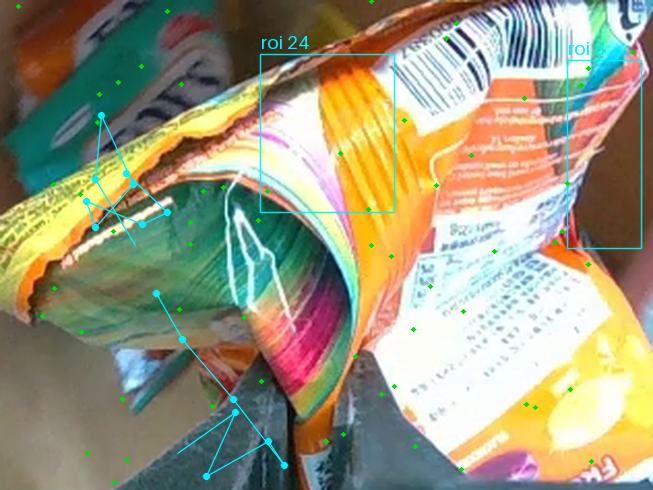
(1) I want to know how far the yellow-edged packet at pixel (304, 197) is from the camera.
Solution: 11.3 cm
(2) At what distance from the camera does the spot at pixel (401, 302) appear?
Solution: 14.6 cm
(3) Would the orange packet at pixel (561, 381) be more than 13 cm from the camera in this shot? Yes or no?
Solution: yes
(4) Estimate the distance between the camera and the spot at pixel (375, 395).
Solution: 11.3 cm
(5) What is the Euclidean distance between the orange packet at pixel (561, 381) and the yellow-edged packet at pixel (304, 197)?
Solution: 8.0 cm
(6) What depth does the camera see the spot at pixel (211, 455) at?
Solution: 9.2 cm
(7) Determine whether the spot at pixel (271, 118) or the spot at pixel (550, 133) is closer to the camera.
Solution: the spot at pixel (271, 118)
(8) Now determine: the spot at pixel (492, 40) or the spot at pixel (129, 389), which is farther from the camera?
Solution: the spot at pixel (129, 389)
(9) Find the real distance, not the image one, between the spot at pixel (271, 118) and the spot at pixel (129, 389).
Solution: 30.2 cm
